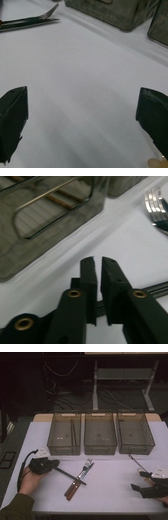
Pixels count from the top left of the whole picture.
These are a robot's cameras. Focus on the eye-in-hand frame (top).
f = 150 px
The spot at x=76, y=109 is how far from the camera?
I'd estimate 151 millimetres.
Is the spot at x=64, y=74 nearer the camera than the spot at x=13, y=129, or is it the reverse?
Going with the spot at x=13, y=129.
From where the camera sits, does the spot at x=164, y=19 lie nearer than the spot at x=90, y=33?
yes
what is distance of the spot at x=77, y=57 to the camera
Looks like 199 millimetres.
Distance from camera to the spot at x=152, y=58: does it exceed 400 millimetres?
no
what is distance between the spot at x=64, y=74 and the spot at x=164, y=19
I'd say 136 millimetres.
